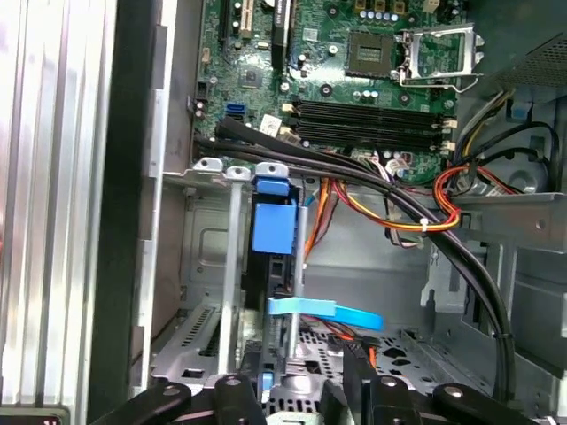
The disk located at x=272, y=232 lies at roughly 188mm from the camera.
Measured from the camera, the spot at x=459, y=344 is 296mm away.
The range from the camera to the spot at x=161, y=165 is 177mm.
